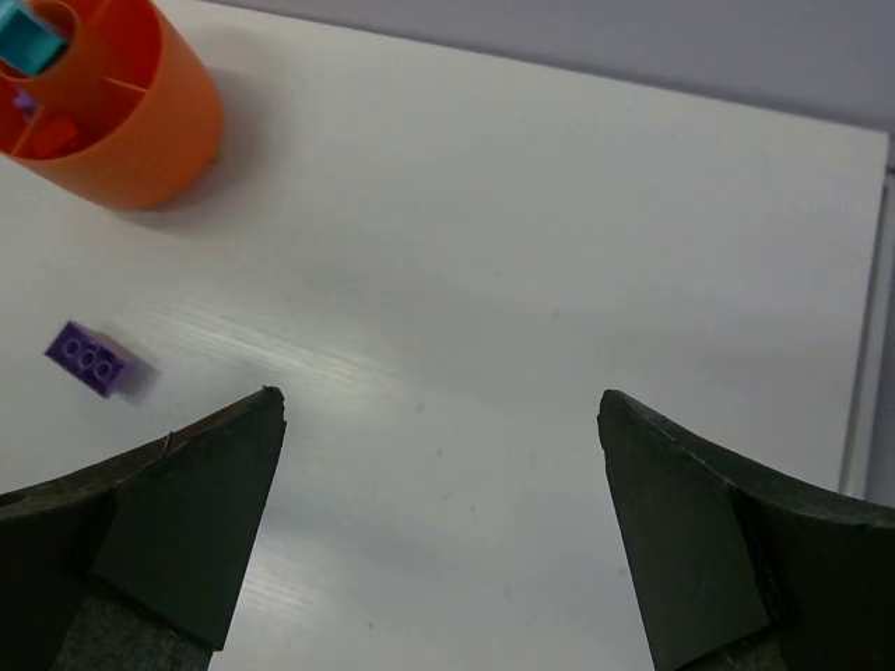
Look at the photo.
Q: If the teal brick at <28, 34> were pushed farther away from the gripper in the camera view, which side of the gripper would it end up on, right or left? Answer in JSON.
A: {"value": "left"}
Q: Is the teal brick at <28, 34> closer to the image's right edge than to its left edge? Answer in JSON.
A: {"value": "no"}
